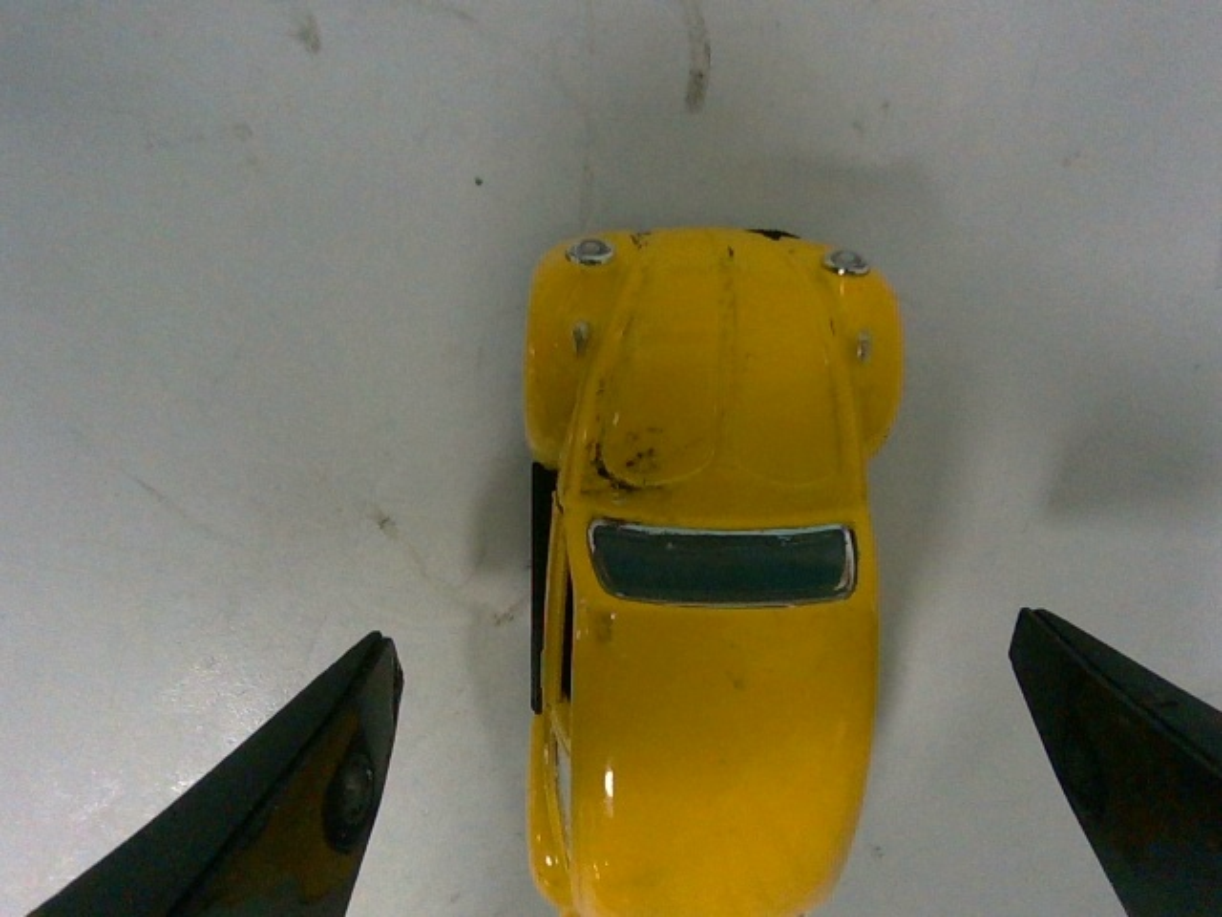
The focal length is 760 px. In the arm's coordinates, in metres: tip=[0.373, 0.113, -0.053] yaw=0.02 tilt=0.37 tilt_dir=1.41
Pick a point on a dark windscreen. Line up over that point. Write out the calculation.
Dark windscreen: pixel (718, 564)
Spot straight below the gripper: (671, 638)
Gap right in the image ≈ 0.001 m
Gap up in the image ≈ 0.015 m
Image right, in the arm's axes = (cos(yaw), sin(yaw)) = (cos(0.02), sin(0.02)) = (1.000, 0.020)
Image up, in the arm's axes = (-sin(yaw), cos(yaw)) = (-0.020, 1.000)
Move = gap right · image right + gap up · image up = 0.001 · (1.000, 0.020) + 0.015 · (-0.020, 1.000) = (0.001, 0.015) m
Goal = tip + move = (0.373, 0.113) + (0.001, 0.015) = (0.374, 0.128) m
Length of the move = √(0.001² + 0.015²) = 0.015 m
Lined up already (within 0.02 m)? 0.015 < 0.02, so yes
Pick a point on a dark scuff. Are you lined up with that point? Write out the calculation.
Dark scuff: pixel (623, 461)
Spot straight below the gripper: (671, 638)
Gap right in the image ≈ -0.008 m
Gap up in the image ≈ 0.025 m
Image right, in the arm's axes = (cos(yaw), sin(yaw)) = (cos(0.02), sin(0.02)) = (1.000, 0.020)
Image up, in the arm's axes = (-sin(yaw), cos(yaw)) = (-0.020, 1.000)
Move = gap right · image right + gap up · image up = -0.008 · (1.000, 0.020) + 0.025 · (-0.020, 1.000) = (-0.009, 0.025) m
Goal = tip + move = (0.373, 0.113) + (-0.009, 0.025) = (0.364, 0.138) m
Length of the move = √((-0.009)² + 0.025²) = 0.027 m
Lined up (within 0.02 m)? 0.027 ≥ 0.02, so no
